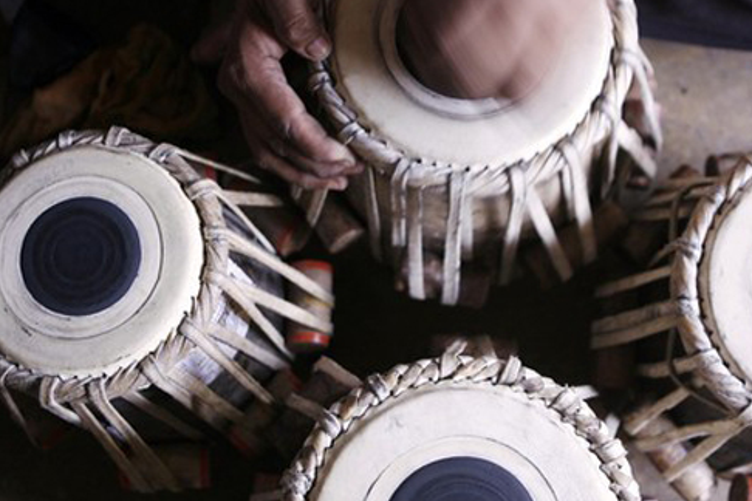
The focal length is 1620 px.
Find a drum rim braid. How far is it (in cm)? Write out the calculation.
Pixel: (503, 173)
Edge pixels: (314, 62), (658, 161)
Size in the image = √((658 - 314)² + (161 - 62)²) = 358 px
Physical size ≈ 17.7 cm
Distance from the camera = focal length · physical size / size in the image = 1620 · 17.7 / 358 = 80.1 cm
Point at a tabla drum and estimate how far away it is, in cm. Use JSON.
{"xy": [474, 144], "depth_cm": 77.9}
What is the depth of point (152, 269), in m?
0.79
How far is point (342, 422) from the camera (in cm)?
77.0
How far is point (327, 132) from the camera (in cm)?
80.5
